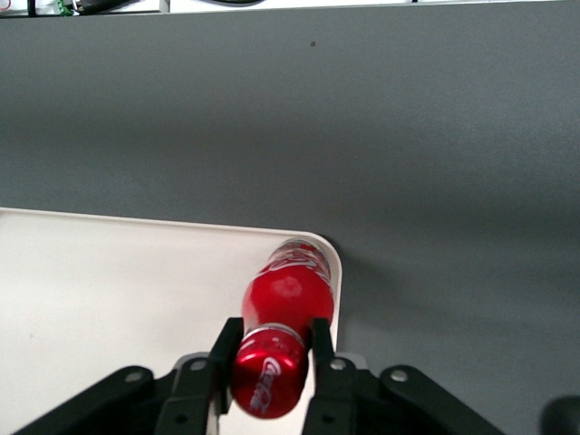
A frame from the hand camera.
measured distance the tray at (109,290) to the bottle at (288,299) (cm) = 25.4
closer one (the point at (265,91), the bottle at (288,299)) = bottle at (288,299)
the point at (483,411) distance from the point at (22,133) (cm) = 50.4
